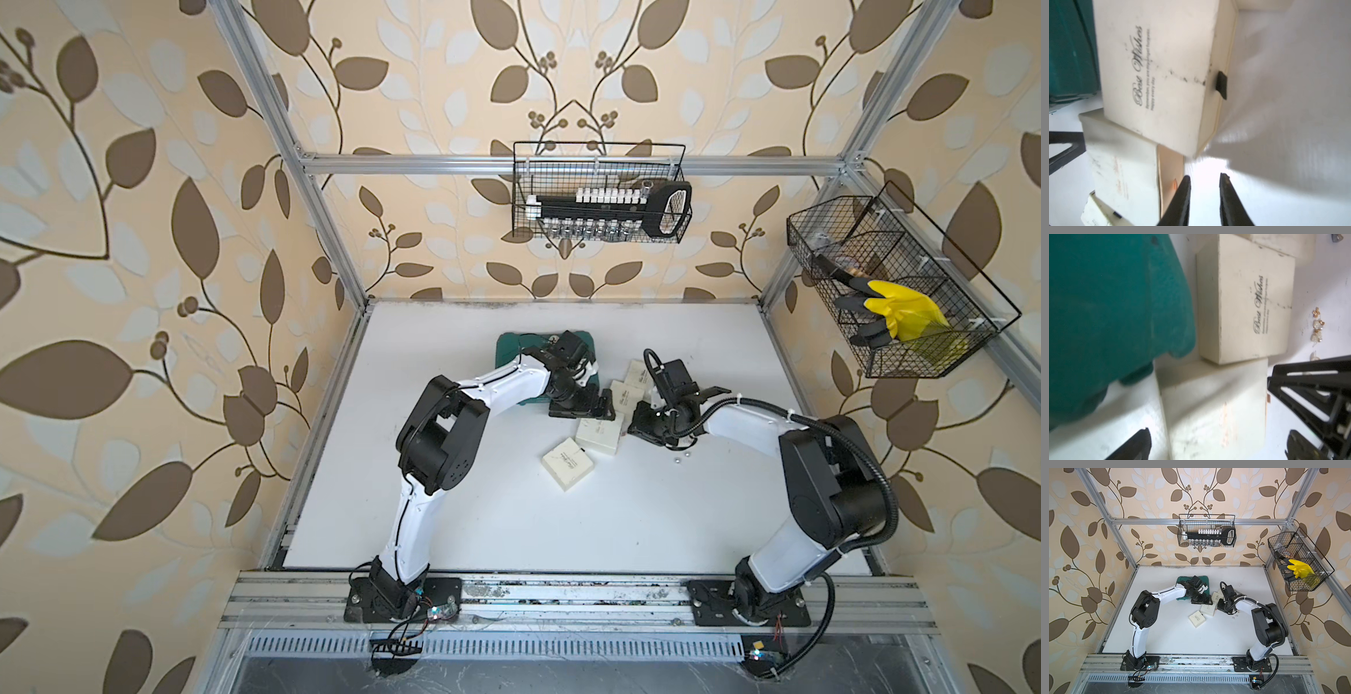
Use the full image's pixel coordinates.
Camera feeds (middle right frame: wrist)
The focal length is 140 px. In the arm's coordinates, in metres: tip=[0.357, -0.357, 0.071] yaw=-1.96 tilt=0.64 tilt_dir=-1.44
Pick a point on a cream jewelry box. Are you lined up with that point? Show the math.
Cream jewelry box: at (1214, 417)
Going straight down, the gripper lands at: (1209, 426)
Offset right in the image: about 0.003 m
Offset up in the image: about 0.006 m
Image right, in the arm's axes = (cos(yaw), sin(yaw)) = (cos(-1.96), sin(-1.96)) = (-0.379, -0.925)
Image up, in the arm's axes = (-sin(yaw), cos(yaw)) = (0.925, -0.379)
Move = offset right * image right + offset up * image up = 0.003 * (-0.379, -0.925) + 0.006 * (0.925, -0.379) = (0.004, -0.005) m
Goal = tip + move = (0.357, -0.357) + (0.004, -0.005) = (0.361, -0.362) m
Distance to move = sqrt(0.004^2 + (-0.005)^2) = 0.006 m
Lined up (within 0.02 m)? 0.006 < 0.02, so yes
